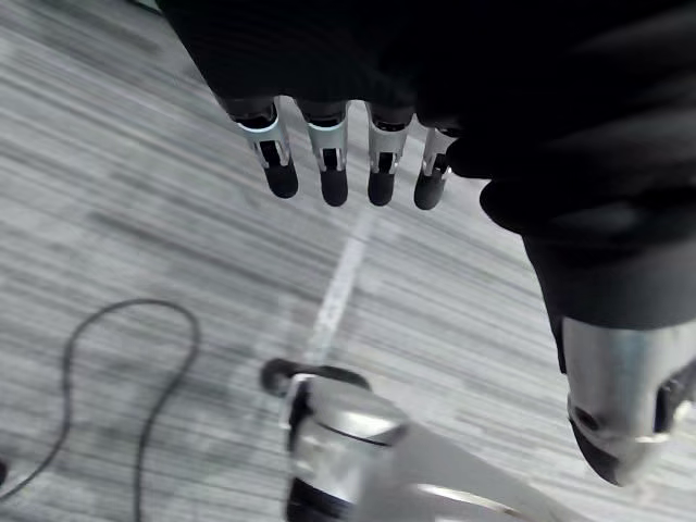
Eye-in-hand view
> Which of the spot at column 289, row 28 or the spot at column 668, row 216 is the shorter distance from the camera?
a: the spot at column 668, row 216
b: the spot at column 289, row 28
b
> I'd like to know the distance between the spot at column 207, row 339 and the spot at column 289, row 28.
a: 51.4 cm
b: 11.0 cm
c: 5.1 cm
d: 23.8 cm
a
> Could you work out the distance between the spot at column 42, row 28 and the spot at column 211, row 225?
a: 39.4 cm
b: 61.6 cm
a
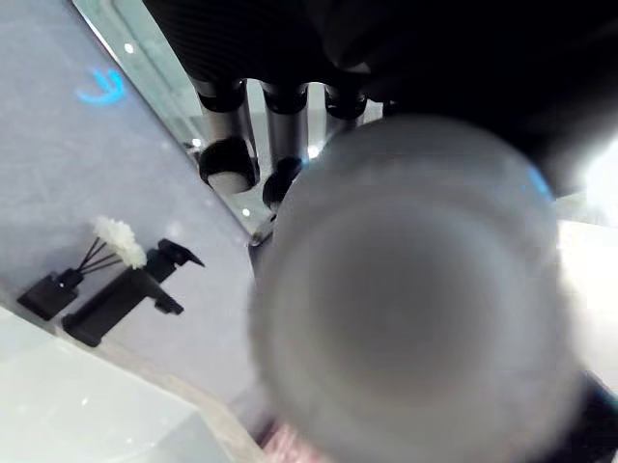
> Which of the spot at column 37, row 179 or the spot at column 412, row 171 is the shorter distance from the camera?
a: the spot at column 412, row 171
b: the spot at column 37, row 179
a
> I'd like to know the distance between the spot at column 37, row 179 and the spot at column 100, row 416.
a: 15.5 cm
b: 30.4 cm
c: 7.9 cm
b
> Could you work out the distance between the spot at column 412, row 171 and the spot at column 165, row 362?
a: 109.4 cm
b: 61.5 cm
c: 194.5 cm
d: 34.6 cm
b
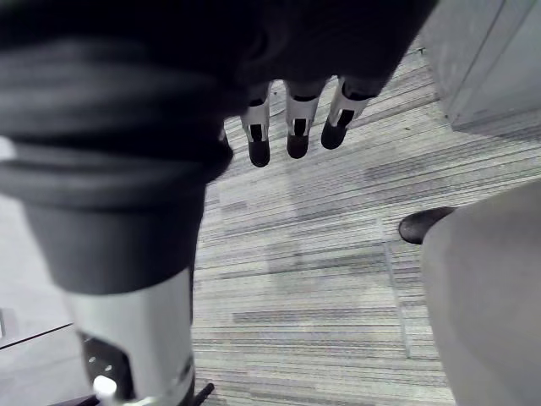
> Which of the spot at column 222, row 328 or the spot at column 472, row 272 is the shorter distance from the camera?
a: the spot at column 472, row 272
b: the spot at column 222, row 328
a
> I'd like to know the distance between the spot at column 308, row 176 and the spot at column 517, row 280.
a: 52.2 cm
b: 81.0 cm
a
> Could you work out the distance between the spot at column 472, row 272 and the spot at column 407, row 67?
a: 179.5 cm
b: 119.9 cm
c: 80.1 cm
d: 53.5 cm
d
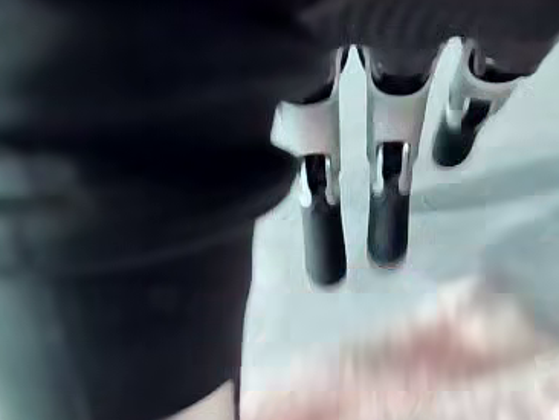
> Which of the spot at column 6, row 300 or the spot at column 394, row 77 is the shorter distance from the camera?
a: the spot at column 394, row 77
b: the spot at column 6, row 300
b
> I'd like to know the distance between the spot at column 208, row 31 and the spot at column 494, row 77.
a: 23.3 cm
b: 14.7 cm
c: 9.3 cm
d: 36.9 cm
c
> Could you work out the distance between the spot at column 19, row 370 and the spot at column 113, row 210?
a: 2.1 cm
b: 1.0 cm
a
